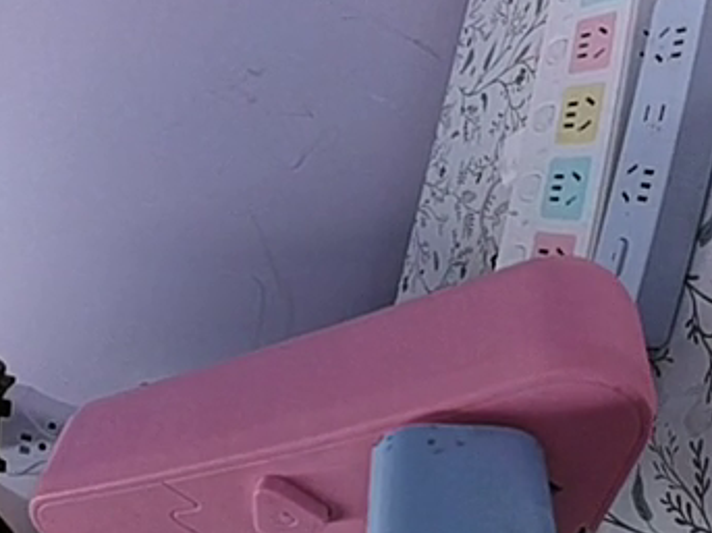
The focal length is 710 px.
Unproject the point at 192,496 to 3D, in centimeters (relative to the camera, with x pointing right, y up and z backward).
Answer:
(-3.1, -4.3, -12.7)

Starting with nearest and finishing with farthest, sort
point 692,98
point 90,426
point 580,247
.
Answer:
point 90,426 → point 692,98 → point 580,247

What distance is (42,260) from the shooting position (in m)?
0.730

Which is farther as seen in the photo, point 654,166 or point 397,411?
point 654,166

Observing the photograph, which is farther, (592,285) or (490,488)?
(592,285)

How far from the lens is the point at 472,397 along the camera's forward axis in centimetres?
10.1

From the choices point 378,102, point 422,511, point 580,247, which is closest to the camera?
point 422,511

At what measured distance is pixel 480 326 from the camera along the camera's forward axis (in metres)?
0.112

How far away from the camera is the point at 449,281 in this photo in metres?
0.607

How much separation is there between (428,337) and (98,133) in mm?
691

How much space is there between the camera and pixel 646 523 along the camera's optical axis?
0.953 ft

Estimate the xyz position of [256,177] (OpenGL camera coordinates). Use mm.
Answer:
(-109, 96, -764)

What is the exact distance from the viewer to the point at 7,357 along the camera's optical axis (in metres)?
0.734

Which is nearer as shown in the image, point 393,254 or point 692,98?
point 692,98

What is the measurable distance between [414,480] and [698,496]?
0.227 metres

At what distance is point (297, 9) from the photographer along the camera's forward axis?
2.455 feet

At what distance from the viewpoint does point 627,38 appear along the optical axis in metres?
0.337

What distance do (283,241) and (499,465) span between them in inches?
27.37

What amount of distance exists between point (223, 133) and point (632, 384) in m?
0.698

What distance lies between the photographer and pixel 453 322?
0.382 ft

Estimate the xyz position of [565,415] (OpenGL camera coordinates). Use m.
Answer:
(0.030, -0.022, -0.099)

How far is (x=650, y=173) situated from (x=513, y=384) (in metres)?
0.235

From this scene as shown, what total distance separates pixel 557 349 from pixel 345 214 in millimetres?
694
